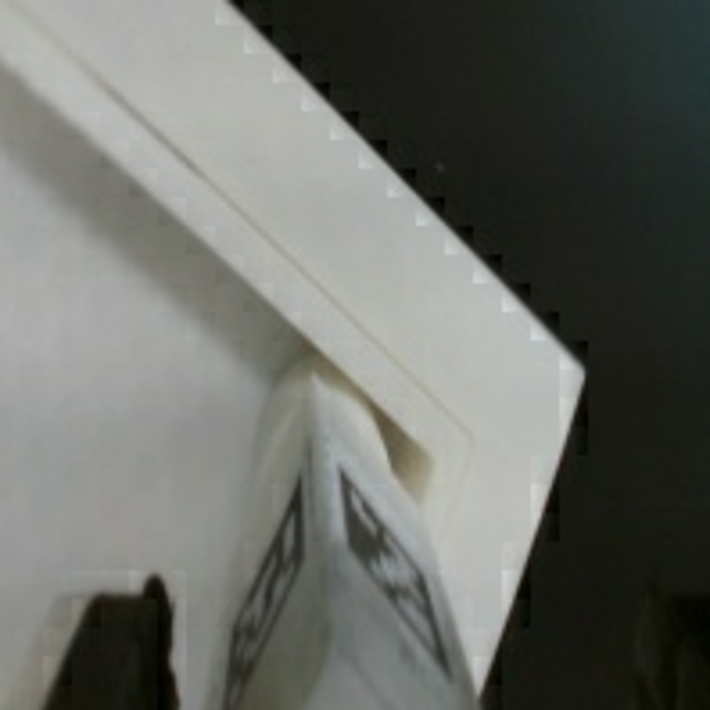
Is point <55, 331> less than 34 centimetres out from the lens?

yes

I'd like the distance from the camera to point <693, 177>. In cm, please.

approx. 15.9 centimetres

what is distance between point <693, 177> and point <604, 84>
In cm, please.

approx. 3.1 centimetres

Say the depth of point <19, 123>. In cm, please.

approx. 13.9 centimetres

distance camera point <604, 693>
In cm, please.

approx. 17.1 centimetres

